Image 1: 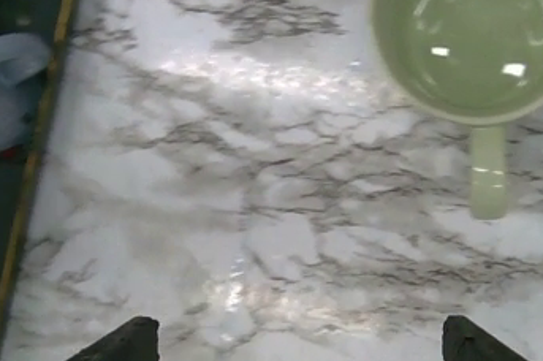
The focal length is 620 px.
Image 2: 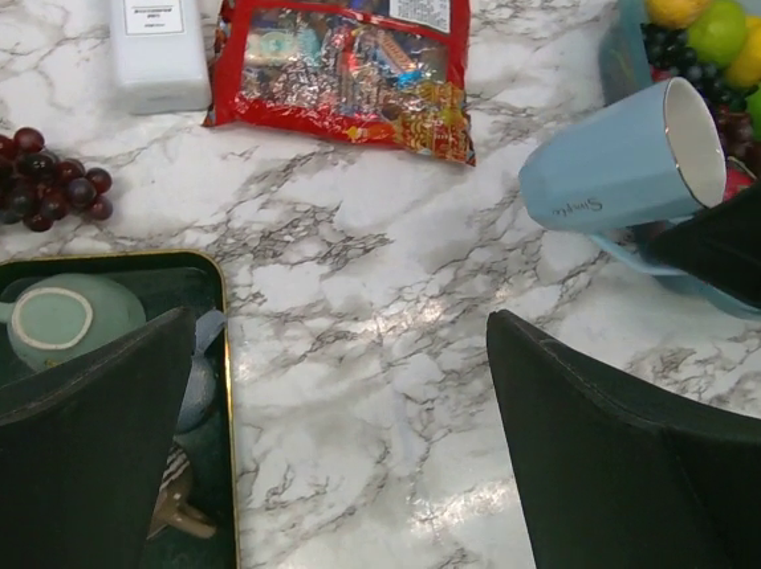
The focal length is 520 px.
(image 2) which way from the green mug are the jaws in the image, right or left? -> right
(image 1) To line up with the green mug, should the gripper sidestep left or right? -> right
